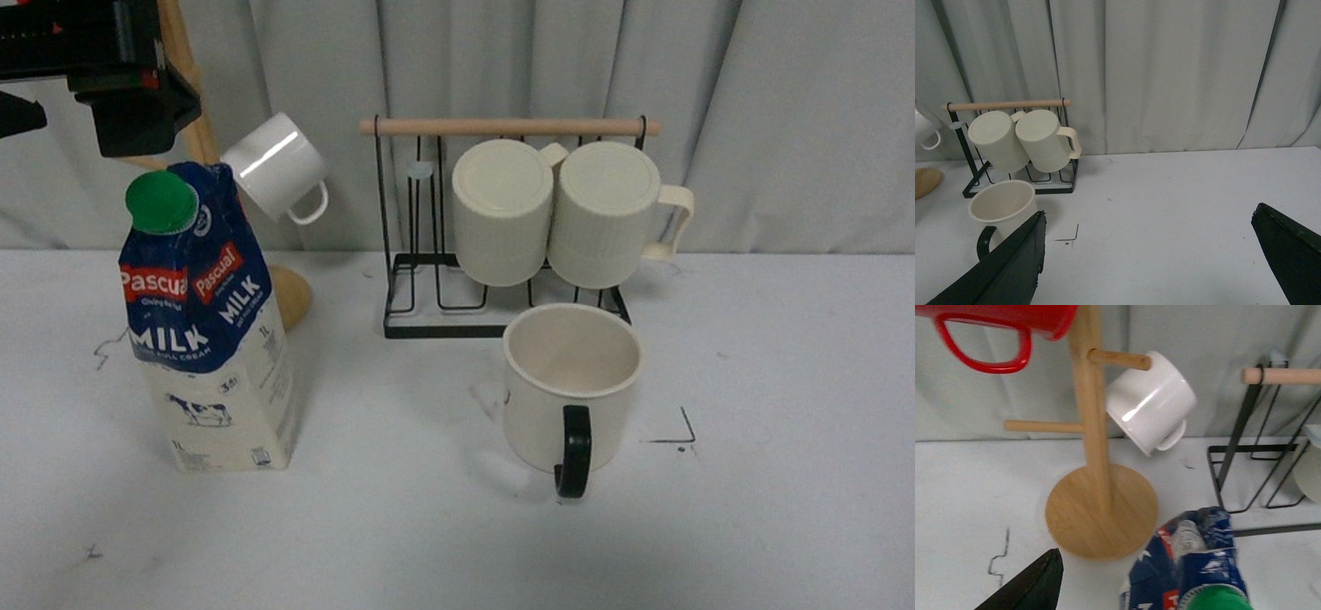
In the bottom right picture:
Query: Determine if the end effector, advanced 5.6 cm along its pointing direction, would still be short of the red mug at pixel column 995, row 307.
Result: Yes.
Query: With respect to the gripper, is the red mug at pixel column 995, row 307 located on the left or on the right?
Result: left
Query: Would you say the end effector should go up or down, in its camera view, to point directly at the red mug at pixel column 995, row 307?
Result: up
